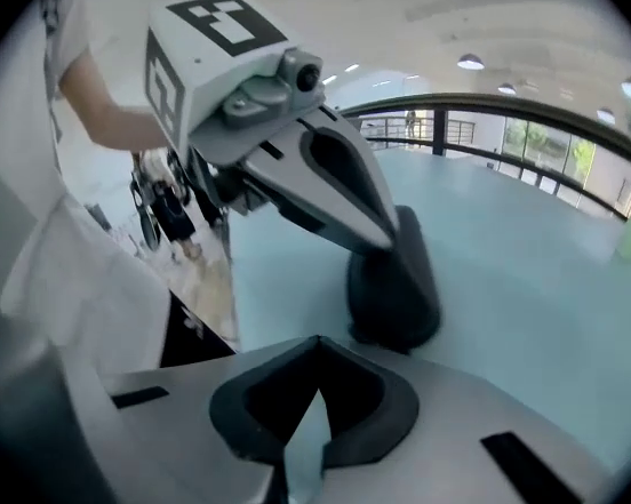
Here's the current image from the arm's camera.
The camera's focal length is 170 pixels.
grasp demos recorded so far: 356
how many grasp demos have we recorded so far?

We have recorded 356 grasp demos so far.

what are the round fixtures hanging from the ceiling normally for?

They are lamps, used to light the room.

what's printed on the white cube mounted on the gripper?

It has black-and-white square markers that look like fiducial tags.

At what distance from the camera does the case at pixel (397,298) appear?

The range from the camera to the case at pixel (397,298) is 0.113 metres.

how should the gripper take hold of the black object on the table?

Close gently around its sides

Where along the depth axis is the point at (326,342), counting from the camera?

Seen from the camera, the point at (326,342) lies at a depth of 0.080 metres.

